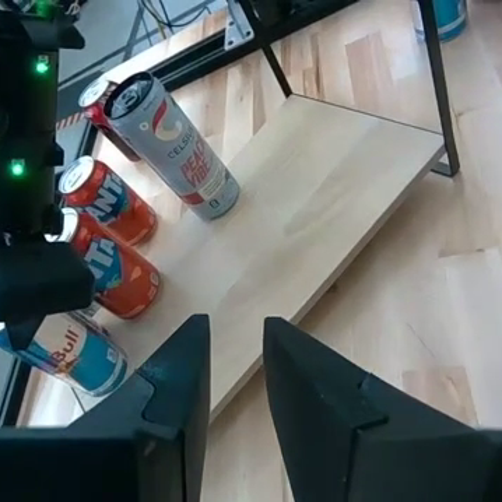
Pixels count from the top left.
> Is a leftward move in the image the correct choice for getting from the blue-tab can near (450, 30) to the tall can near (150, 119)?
yes
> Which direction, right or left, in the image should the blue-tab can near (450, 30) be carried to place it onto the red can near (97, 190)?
left
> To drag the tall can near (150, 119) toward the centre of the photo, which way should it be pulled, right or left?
right
